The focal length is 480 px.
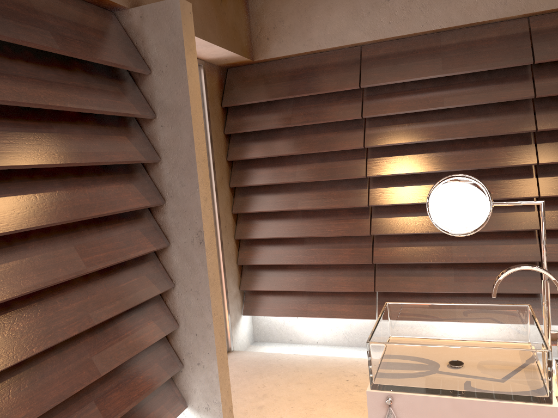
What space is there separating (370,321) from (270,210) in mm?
1053

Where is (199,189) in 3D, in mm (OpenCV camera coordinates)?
(-342, -86, 2087)

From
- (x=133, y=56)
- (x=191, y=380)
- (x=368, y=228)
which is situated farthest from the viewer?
(x=368, y=228)

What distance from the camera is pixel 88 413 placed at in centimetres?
170

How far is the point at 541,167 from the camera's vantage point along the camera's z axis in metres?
2.83

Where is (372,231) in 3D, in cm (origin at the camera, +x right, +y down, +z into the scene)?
(61, 15, 314)

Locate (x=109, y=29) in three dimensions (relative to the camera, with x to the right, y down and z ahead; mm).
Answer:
(-700, -740, 1993)

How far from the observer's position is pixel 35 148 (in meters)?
1.53

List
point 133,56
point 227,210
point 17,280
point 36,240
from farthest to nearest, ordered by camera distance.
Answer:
point 227,210 → point 133,56 → point 36,240 → point 17,280

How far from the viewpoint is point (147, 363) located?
205 centimetres

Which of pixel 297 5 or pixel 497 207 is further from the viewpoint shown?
pixel 297 5

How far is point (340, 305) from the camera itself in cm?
331

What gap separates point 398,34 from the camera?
3009 mm

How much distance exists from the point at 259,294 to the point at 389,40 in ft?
6.45

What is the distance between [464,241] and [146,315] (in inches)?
77.8

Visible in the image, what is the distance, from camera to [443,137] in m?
2.92

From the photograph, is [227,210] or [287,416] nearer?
[287,416]

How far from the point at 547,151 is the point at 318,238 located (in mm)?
1495

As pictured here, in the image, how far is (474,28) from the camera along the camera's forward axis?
2.92 meters

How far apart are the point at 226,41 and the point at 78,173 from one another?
1.55 metres

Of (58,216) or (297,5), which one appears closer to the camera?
(58,216)

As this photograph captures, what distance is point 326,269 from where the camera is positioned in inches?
132

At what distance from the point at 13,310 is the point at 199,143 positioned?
0.98m
